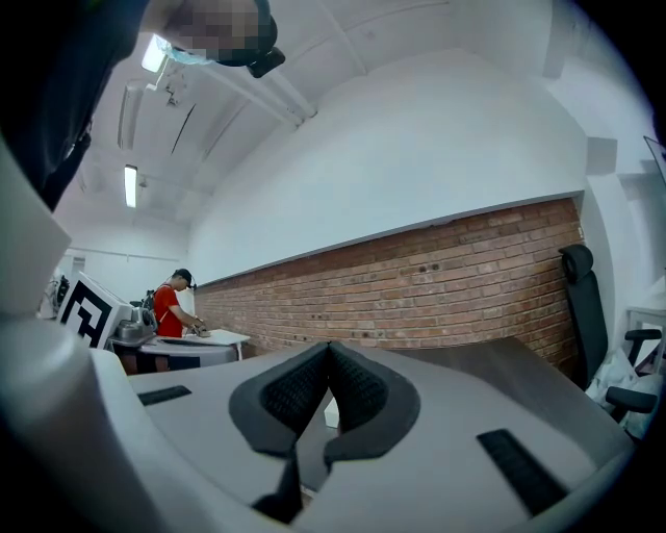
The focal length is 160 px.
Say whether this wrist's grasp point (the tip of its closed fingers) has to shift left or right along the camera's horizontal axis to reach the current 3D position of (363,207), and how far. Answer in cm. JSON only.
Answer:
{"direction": "right", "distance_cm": 20.1}

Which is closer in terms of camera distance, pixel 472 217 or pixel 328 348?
pixel 328 348

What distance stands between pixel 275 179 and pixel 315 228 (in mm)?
790

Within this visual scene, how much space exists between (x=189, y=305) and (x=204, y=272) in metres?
1.653

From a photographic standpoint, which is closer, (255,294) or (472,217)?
(472,217)

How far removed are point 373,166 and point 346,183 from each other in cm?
20.2

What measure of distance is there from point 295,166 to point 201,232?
104.96 inches

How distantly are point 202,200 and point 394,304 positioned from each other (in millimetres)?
3890

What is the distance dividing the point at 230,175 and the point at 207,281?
175.0 centimetres

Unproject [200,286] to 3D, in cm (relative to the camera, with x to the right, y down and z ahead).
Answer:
(-250.5, 45.5, 250.2)

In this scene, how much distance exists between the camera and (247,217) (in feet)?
5.136

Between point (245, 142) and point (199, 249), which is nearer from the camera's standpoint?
point (245, 142)

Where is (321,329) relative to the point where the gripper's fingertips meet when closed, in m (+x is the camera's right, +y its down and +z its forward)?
(-0.061, 0.438, 1.000)

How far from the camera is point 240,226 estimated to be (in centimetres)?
162.4

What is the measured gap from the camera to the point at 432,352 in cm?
66.7

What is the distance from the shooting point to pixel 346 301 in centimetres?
102.6

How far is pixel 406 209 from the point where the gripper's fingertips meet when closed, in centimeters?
82.2

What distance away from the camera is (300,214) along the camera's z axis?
1.130 m

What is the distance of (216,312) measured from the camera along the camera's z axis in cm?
214.3

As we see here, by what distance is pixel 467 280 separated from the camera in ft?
2.182

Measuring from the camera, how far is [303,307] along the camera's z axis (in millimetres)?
1212

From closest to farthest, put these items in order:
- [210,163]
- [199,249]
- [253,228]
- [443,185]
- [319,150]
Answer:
1. [443,185]
2. [319,150]
3. [253,228]
4. [210,163]
5. [199,249]

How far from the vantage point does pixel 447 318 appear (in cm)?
69.8

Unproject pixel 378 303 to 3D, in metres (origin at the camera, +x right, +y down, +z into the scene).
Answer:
(0.292, 0.245, 0.913)

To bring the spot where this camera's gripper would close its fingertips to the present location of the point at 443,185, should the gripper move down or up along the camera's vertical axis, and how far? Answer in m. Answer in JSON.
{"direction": "up", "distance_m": 0.445}

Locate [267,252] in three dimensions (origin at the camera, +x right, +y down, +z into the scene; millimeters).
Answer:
(-537, -93, 1297)

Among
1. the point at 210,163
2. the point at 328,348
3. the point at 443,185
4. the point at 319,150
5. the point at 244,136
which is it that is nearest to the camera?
the point at 328,348
